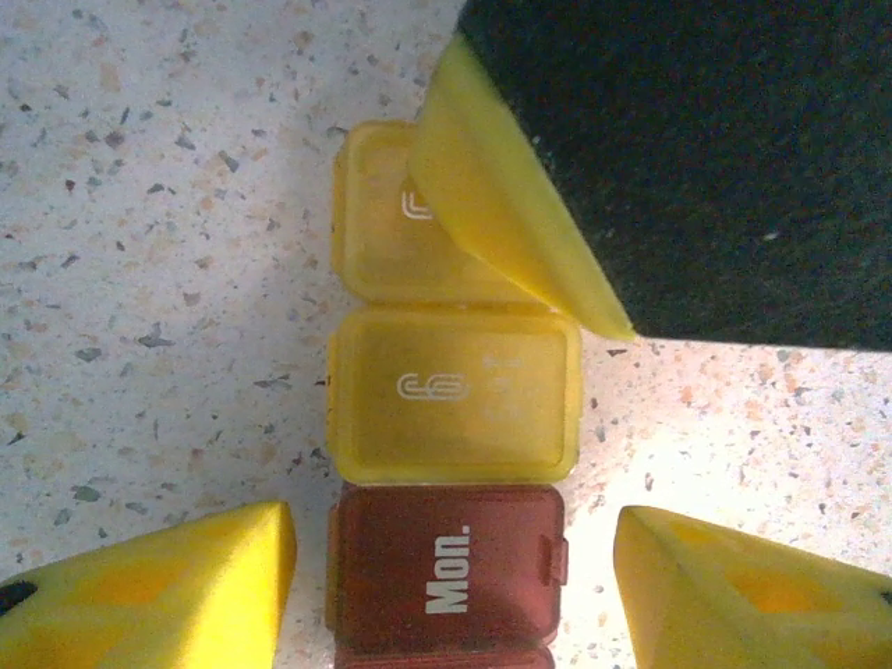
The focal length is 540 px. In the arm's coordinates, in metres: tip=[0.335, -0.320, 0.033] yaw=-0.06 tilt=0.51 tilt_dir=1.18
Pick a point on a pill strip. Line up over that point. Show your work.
Pill strip: pixel (453, 390)
Spot straight below the gripper: (453, 533)
Error right in the image ~ -0.001 m
Error up in the image ~ 0.025 m
Image right, in the arm's axes = (cos(yaw), sin(yaw)) = (cos(-0.06), sin(-0.06)) = (0.998, -0.060)
Image up, in the arm's axes = (-sin(yaw), cos(yaw)) = (0.060, 0.998)
Move = error right * image right + error up * image up = -0.001 * (0.998, -0.060) + 0.025 * (0.060, 0.998) = (0.001, 0.025) m
Goal = tip + move = (0.335, -0.320) + (0.001, 0.025) = (0.336, -0.295) m
Length of the move = sqrt(0.001**2 + 0.025**2) = 0.025 m
Already lined up (within 0.02 m)? 0.025 >= 0.02, so no
